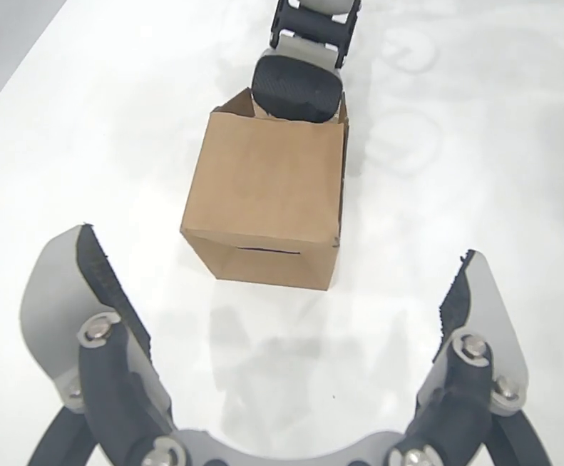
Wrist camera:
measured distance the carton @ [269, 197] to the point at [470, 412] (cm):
13.4
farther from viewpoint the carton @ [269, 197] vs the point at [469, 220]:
point at [469, 220]
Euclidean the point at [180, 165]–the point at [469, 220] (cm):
23.9
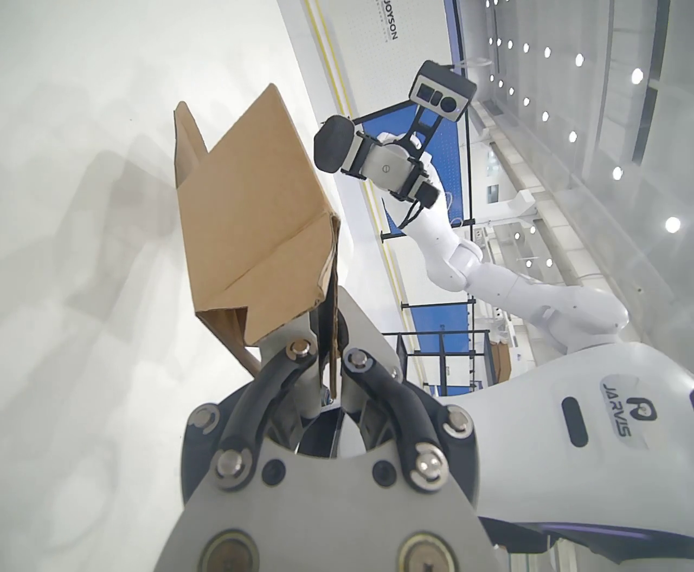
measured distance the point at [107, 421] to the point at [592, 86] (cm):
605.0
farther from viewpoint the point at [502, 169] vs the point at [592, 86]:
point at [502, 169]
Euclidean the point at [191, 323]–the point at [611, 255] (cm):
579.0
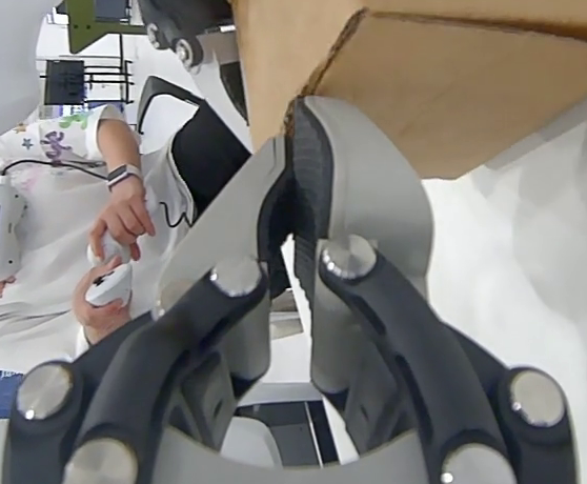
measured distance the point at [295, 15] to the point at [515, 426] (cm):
8.9
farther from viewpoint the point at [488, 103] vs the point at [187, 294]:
point at [488, 103]
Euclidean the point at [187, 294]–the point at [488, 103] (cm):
8.7
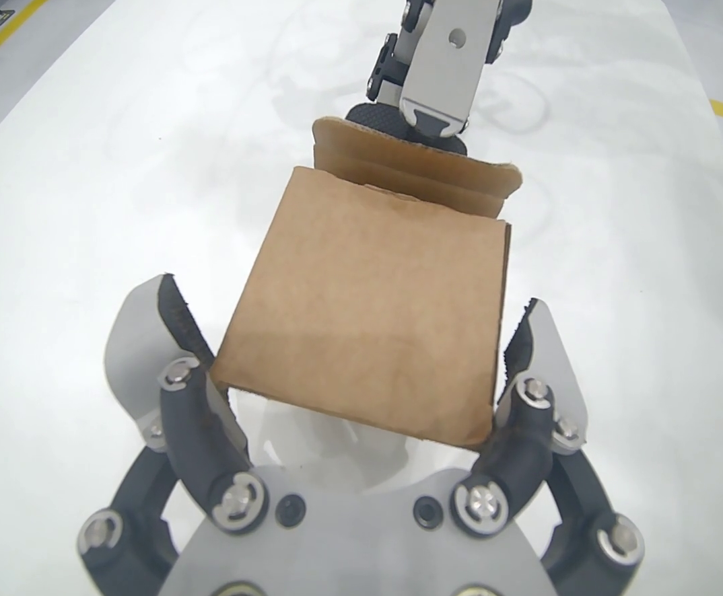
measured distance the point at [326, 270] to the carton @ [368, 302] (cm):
1.8
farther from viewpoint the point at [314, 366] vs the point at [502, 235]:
point at [502, 235]
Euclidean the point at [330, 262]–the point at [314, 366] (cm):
3.6
